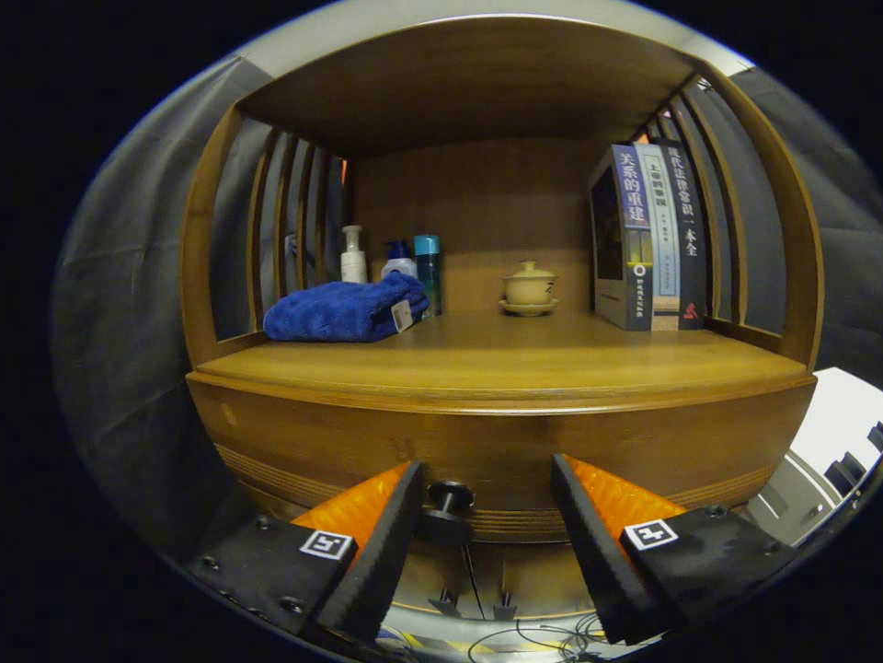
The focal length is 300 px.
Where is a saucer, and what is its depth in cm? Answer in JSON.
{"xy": [528, 311], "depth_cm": 41.8}
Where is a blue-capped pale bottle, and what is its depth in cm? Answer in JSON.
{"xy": [398, 261], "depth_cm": 47.3}
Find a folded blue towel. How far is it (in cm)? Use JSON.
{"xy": [345, 312], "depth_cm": 27.8}
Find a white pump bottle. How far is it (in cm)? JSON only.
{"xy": [353, 256], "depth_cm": 48.9}
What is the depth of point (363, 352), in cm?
24.6
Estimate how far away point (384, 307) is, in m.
0.311
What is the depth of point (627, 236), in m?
0.286
